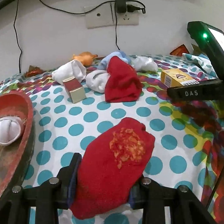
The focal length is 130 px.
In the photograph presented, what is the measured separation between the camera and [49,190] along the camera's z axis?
57mm

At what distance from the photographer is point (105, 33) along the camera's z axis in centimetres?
37.0

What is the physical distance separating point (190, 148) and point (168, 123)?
0.053 meters

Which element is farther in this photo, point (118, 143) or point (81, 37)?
point (81, 37)

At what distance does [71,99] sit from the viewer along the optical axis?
240mm

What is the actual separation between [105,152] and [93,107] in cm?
14.5

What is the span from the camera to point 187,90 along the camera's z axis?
149 mm

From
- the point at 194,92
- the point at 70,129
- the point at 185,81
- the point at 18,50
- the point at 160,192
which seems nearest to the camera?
the point at 160,192

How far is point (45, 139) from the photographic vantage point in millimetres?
177

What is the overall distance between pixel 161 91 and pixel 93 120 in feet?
0.498

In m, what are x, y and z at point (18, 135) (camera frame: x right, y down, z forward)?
(-0.150, 0.036, 0.165)

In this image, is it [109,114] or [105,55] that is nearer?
[109,114]

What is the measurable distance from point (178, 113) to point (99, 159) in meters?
0.170

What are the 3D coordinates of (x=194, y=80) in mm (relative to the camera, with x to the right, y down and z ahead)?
(173, -68, 222)

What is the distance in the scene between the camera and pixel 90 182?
0.074 m

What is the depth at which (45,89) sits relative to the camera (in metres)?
0.301

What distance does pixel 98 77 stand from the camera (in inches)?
9.81

